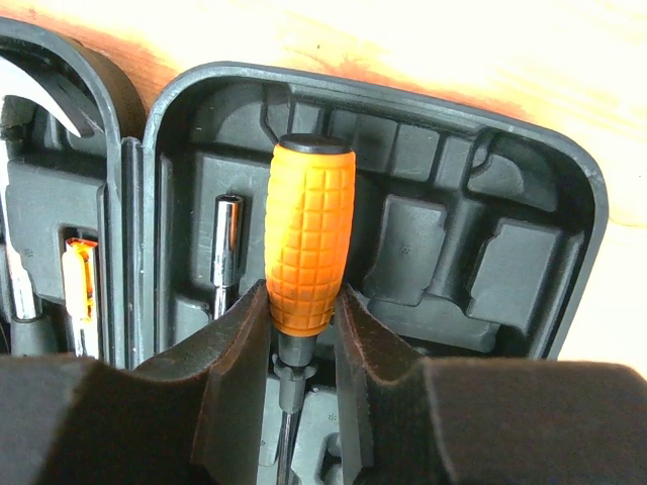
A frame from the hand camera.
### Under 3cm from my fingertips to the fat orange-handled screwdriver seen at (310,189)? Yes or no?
No.

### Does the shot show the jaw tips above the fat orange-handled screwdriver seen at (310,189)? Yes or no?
No.

